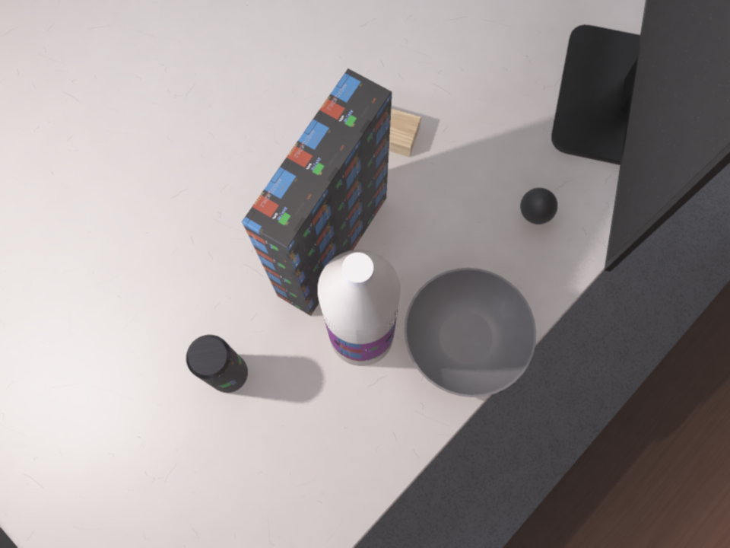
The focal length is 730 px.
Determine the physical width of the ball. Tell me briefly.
Probably around 49 mm.

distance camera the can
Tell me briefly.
854 mm from the camera.

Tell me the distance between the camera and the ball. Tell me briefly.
997 mm or so.

